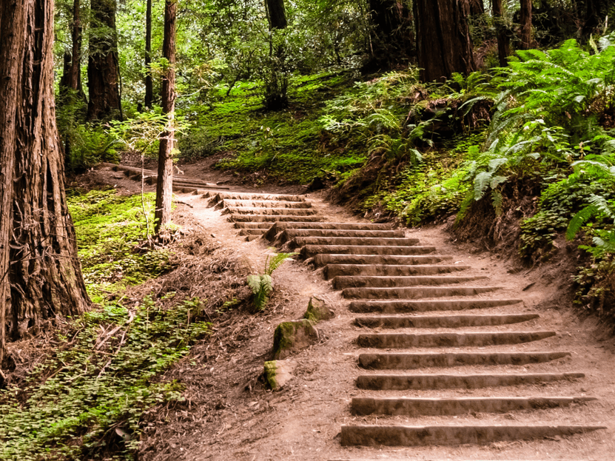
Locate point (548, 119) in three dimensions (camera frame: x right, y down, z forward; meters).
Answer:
(3.77, -1.74, 7.69)

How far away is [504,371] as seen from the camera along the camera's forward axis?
4.76 meters

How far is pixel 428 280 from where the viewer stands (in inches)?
258

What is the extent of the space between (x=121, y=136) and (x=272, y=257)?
153 inches

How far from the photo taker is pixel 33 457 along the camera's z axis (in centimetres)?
486

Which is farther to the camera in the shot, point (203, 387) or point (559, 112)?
point (559, 112)

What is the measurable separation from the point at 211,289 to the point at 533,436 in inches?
187

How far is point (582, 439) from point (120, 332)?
5.61m

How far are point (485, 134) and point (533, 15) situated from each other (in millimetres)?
6718

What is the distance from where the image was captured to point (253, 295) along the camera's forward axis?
6829mm

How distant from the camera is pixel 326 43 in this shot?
56.8 feet

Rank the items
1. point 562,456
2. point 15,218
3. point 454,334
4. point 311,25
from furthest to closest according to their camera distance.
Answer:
point 311,25
point 15,218
point 454,334
point 562,456

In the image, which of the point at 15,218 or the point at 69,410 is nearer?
the point at 69,410

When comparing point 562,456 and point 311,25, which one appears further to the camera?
point 311,25

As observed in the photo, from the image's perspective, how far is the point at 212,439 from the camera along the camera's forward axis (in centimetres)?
475

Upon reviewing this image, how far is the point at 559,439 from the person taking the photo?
3883 mm

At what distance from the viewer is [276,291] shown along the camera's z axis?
22.1 feet

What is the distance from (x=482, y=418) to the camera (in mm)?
4197

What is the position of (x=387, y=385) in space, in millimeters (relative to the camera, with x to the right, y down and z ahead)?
(751, 1458, 4652)

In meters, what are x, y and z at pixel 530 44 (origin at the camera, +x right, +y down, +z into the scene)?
(4.99, -4.18, 11.02)

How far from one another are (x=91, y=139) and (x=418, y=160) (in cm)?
1179

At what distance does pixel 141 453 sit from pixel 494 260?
5.19m

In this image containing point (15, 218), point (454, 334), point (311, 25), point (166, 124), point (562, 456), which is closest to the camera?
point (562, 456)
